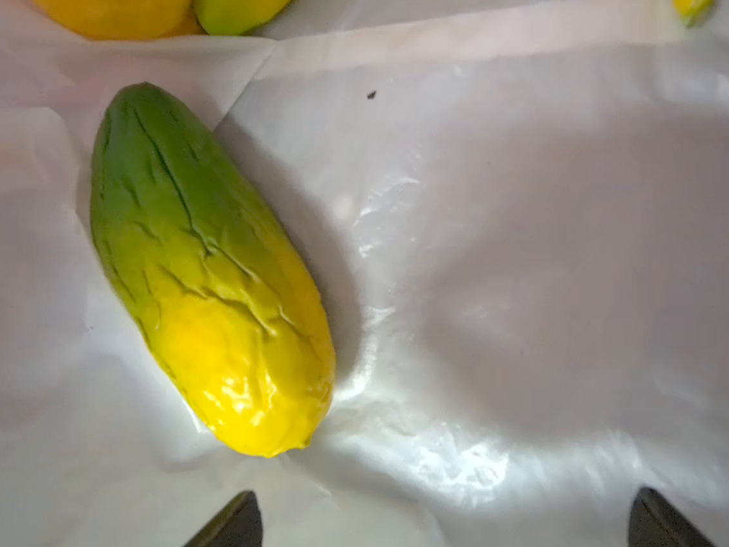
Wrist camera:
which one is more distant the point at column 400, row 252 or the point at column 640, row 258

point at column 400, row 252

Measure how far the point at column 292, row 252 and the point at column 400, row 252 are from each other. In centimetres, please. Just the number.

3.5

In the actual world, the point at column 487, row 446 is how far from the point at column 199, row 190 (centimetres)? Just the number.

11.6

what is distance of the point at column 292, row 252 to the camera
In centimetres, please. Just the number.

14.4

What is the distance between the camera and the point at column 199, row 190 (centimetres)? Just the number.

13.8

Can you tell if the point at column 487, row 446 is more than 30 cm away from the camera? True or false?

false

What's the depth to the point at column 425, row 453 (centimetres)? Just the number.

14.8

